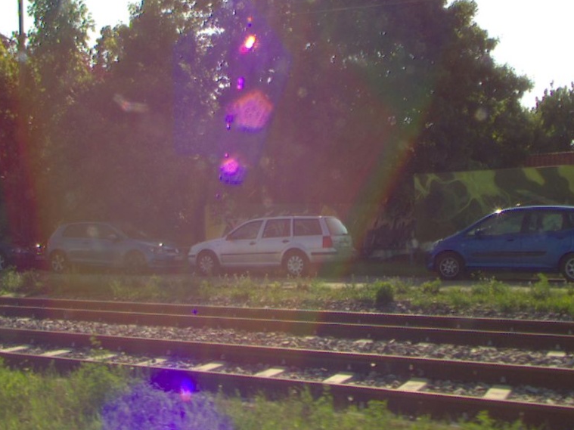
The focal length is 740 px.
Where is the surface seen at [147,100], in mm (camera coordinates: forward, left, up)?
(24898, 4793, 3727)

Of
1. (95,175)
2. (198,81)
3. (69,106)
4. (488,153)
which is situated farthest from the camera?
(488,153)

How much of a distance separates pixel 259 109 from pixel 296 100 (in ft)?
7.06

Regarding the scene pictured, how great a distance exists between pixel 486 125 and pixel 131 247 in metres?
24.5

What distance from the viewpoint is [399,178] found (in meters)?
32.8

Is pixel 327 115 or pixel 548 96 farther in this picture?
pixel 548 96

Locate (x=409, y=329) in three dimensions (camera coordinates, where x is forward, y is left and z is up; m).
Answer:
(9.69, -1.53, -1.41)

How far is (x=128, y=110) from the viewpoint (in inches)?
1020

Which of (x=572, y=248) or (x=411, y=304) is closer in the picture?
(x=411, y=304)

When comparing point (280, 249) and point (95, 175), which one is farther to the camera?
point (95, 175)

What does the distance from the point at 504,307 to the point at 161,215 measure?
19304 mm

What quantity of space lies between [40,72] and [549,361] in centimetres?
2259

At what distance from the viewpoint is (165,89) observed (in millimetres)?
25037

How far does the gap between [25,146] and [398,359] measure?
20.3 metres

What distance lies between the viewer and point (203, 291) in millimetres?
12330

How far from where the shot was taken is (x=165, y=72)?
2491 centimetres

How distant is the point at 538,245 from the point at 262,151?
14.7 metres

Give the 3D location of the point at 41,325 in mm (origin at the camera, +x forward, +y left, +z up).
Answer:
(9578, 3268, -1412)

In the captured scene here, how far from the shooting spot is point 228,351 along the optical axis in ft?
23.7

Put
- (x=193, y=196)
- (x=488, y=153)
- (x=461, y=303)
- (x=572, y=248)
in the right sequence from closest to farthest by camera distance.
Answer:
(x=461, y=303)
(x=572, y=248)
(x=193, y=196)
(x=488, y=153)

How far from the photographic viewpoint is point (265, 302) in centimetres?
1166

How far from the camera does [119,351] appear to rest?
7.68 meters

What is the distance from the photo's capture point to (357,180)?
36311mm
